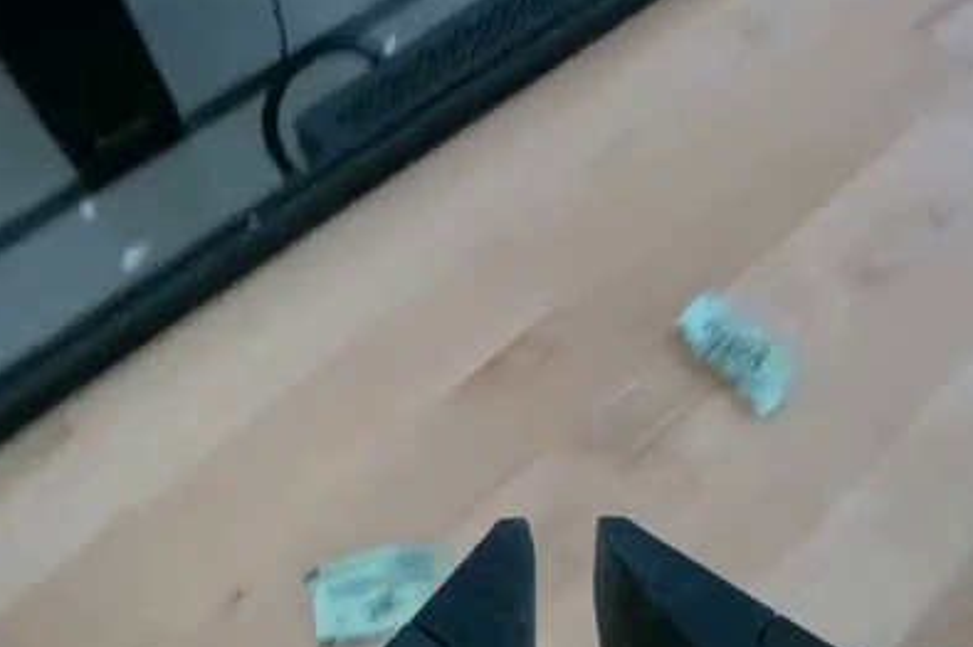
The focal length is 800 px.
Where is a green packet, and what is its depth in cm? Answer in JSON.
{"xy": [729, 342], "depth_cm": 33.9}
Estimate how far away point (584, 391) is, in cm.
33.4
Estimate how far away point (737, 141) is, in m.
0.401
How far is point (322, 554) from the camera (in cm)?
30.4
